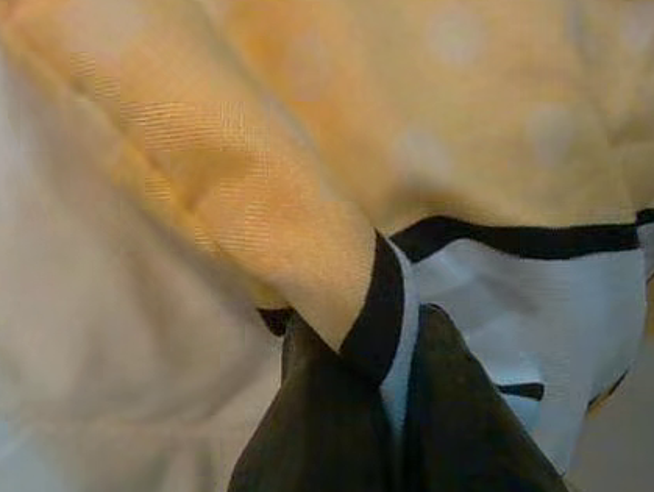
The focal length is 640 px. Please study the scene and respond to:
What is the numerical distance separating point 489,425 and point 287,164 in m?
0.035

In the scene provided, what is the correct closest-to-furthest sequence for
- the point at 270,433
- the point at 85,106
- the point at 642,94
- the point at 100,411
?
the point at 270,433, the point at 85,106, the point at 100,411, the point at 642,94

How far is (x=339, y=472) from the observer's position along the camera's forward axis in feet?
0.195

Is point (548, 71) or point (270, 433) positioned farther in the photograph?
point (548, 71)

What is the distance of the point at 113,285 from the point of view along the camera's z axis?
0.105 meters

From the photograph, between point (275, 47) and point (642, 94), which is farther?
point (642, 94)

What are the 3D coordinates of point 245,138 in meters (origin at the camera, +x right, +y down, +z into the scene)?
(-0.009, -0.012, 0.071)

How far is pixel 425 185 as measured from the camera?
0.106 meters

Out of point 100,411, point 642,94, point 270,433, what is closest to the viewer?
point 270,433

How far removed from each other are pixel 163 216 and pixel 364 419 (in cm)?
3.8

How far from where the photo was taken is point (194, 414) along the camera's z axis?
110 mm

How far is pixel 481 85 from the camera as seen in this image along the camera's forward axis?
0.113 meters

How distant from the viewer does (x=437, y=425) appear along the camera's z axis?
6.4 cm

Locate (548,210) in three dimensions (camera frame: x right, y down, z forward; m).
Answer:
(0.039, -0.006, 0.113)

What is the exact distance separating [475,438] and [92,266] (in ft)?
0.228

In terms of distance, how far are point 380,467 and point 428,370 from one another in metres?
0.012

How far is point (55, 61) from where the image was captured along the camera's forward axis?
0.083m

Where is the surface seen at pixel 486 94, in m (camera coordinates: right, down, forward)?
(0.028, -0.026, 0.113)

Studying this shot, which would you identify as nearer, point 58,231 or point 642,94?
point 58,231

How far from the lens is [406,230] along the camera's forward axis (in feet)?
0.346

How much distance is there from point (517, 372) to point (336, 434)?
0.201 feet

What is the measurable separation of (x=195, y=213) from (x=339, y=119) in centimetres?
3.6

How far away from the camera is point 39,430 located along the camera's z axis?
0.102 metres
